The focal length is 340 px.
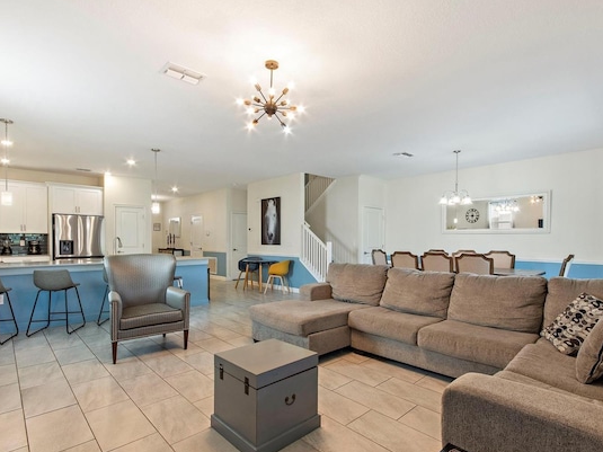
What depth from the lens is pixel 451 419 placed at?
1.43 metres

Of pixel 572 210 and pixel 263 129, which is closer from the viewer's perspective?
pixel 263 129

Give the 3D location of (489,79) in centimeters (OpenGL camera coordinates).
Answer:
(172, 134, -306)

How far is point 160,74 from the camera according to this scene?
3.02 m

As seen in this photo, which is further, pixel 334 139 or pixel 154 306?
pixel 334 139

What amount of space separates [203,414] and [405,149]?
15.4 feet

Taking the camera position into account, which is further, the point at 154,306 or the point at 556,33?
the point at 154,306

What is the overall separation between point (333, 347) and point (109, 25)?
3.24 metres

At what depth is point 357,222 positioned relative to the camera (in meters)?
7.65

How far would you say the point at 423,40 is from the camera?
245cm

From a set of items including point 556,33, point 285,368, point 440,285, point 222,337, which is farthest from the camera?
point 222,337

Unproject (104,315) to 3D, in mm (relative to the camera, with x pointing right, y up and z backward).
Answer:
(-3001, -1360, -5158)

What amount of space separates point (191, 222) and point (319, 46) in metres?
9.55

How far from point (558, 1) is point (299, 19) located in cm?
160

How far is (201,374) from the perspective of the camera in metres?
3.02

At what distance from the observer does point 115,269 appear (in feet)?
12.7

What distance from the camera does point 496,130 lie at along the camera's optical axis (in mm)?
4502

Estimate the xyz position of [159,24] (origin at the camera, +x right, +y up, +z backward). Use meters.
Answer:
(-0.96, 1.36, -2.30)

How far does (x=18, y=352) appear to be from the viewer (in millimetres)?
3630

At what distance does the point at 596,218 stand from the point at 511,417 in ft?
19.4

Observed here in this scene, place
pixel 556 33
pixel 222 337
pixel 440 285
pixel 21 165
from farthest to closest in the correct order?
pixel 21 165 → pixel 222 337 → pixel 440 285 → pixel 556 33

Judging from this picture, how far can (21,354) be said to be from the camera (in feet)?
11.7

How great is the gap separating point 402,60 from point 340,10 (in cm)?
82
